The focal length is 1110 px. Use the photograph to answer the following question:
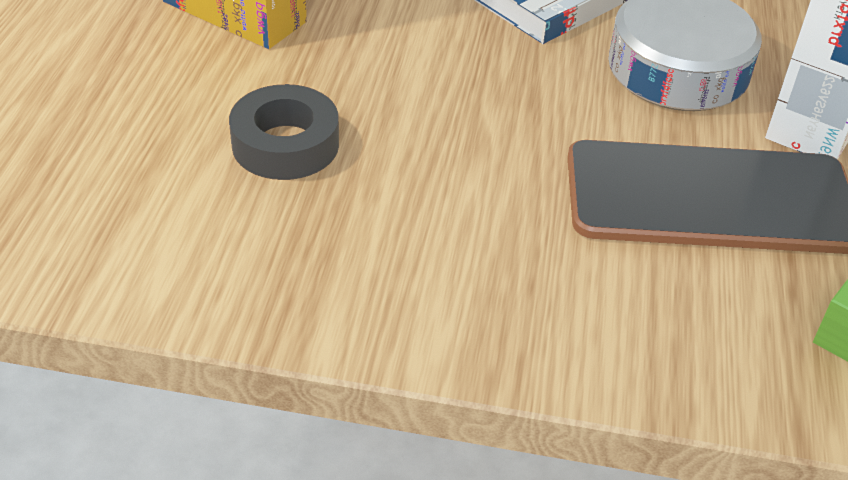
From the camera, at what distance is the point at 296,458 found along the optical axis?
4.891 ft

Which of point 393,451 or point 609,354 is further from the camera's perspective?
point 393,451

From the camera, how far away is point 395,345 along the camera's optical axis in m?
0.511

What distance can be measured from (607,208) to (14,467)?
1138 mm

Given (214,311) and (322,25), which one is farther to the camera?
(322,25)

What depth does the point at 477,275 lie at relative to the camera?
1.789ft

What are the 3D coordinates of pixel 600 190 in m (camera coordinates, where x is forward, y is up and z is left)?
(0.581, 0.026, -0.092)

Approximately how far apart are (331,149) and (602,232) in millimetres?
150

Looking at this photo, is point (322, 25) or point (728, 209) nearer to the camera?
point (728, 209)

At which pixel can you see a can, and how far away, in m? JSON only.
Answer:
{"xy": [684, 52], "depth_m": 0.626}

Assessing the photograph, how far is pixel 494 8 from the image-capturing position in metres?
0.710

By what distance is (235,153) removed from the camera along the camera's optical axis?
0.595 metres

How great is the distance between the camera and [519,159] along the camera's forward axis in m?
0.609

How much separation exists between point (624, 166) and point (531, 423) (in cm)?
17.1

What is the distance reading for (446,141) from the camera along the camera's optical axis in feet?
2.024

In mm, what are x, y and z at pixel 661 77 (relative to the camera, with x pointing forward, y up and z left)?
(630, 92, -135)

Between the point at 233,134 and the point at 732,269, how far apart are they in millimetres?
266

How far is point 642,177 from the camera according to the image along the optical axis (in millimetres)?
590
